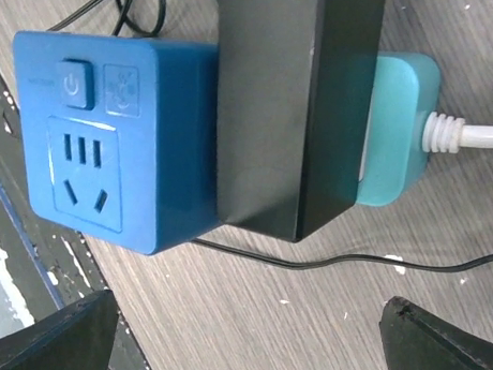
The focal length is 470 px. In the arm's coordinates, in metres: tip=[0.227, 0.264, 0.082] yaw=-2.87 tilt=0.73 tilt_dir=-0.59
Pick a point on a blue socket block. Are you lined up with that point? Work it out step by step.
Blue socket block: at (96, 147)
Spot straight below the gripper: (330, 241)
Offset right in the picture ≈ -0.037 m
Offset up in the picture ≈ 0.050 m
Picture right, in the arm's axes = (cos(yaw), sin(yaw)) = (cos(-2.87), sin(-2.87)) = (-0.963, -0.268)
Picture up, in the arm's axes = (-sin(yaw), cos(yaw)) = (0.268, -0.963)
Move = offset right * picture right + offset up * picture up = -0.037 * (-0.963, -0.268) + 0.050 * (0.268, -0.963) = (0.049, -0.038) m
Target = tip + move = (0.227, 0.264) + (0.049, -0.038) = (0.276, 0.226) m
Length of the move = sqrt(0.049^2 + (-0.038)^2) = 0.062 m
Lined up (within 0.02 m)? 0.062 >= 0.02, so no
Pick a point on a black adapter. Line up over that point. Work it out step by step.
Black adapter: at (301, 93)
Spot straight below the gripper: (330, 241)
Offset right in the picture ≈ 0.020 m, ignoring height (the point only appears left of the landing spot because of the viewpoint)
Offset up in the picture ≈ 0.065 m
Picture right, in the arm's axes = (cos(yaw), sin(yaw)) = (cos(-2.87), sin(-2.87)) = (-0.963, -0.268)
Picture up, in the arm's axes = (-sin(yaw), cos(yaw)) = (0.268, -0.963)
Move = offset right * picture right + offset up * picture up = 0.020 * (-0.963, -0.268) + 0.065 * (0.268, -0.963) = (-0.002, -0.068) m
Target = tip + move = (0.227, 0.264) + (-0.002, -0.068) = (0.225, 0.196) m
Length of the move = sqrt((-0.002)^2 + (-0.068)^2) = 0.068 m
Lined up to begin with (within 0.02 m)? 0.068 >= 0.02, so no
